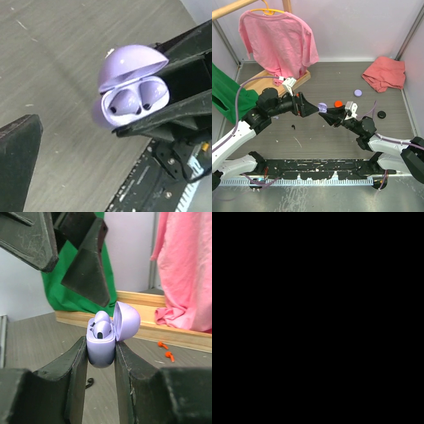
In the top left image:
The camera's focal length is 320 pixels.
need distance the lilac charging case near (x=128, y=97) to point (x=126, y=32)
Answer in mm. About 419 mm apart.
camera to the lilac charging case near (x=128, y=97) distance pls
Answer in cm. Somewhere near 17.0 cm.
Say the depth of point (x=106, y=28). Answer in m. 0.541 m, roughly.
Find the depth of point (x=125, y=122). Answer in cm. That's 17.7 cm.
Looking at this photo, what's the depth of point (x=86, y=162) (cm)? 45.3 cm.
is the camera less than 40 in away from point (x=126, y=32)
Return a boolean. true
